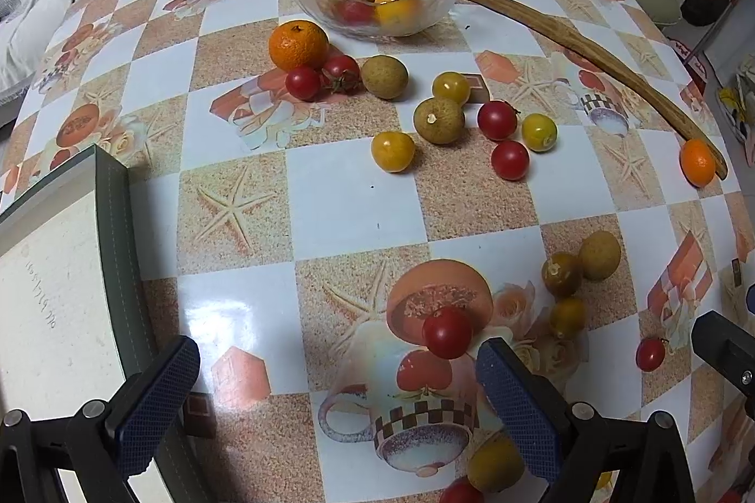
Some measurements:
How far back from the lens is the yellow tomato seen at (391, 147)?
About 155 mm.

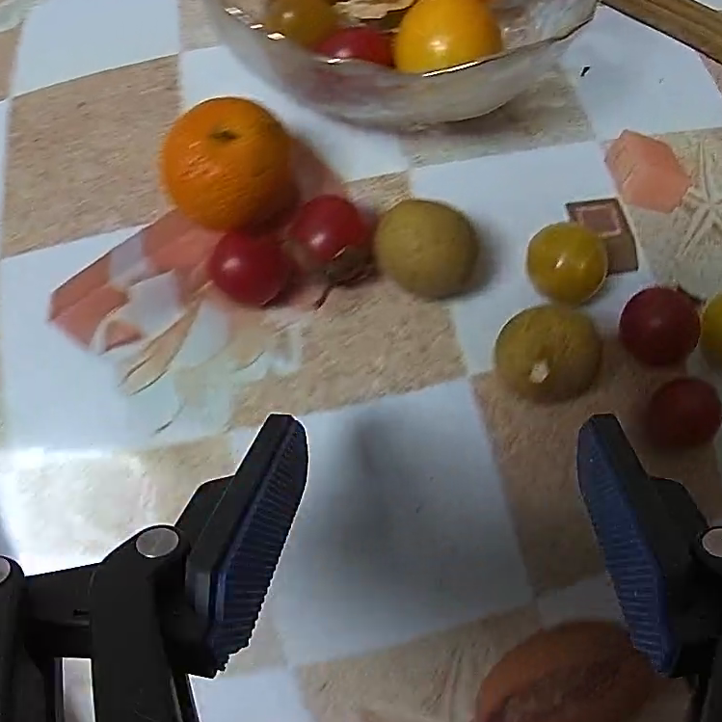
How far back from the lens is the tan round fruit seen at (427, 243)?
About 145 mm.

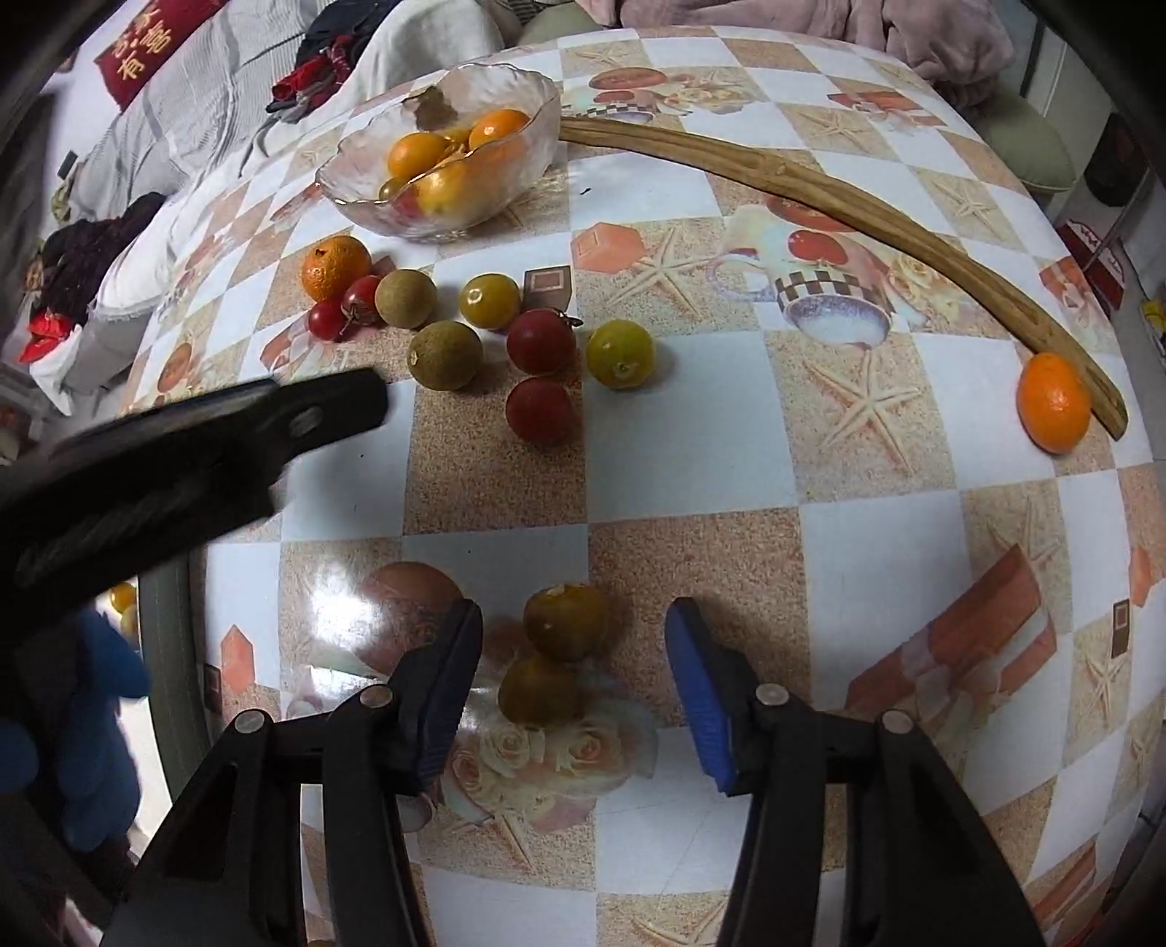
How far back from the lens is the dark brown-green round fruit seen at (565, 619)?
About 115 mm.

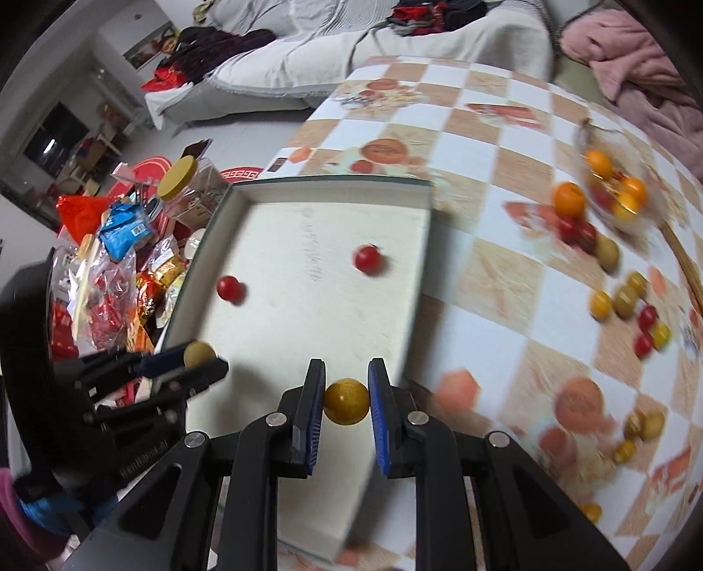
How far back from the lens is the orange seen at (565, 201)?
About 159 mm.

